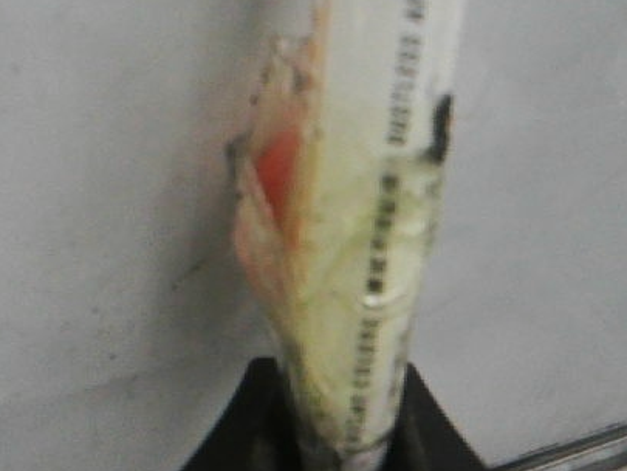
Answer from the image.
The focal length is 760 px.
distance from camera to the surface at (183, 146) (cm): 10
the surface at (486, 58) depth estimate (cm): 11
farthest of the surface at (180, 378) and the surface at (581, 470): surface at (581, 470)
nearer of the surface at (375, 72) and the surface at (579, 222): surface at (375, 72)
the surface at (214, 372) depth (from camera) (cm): 13
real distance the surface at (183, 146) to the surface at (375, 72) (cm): 3
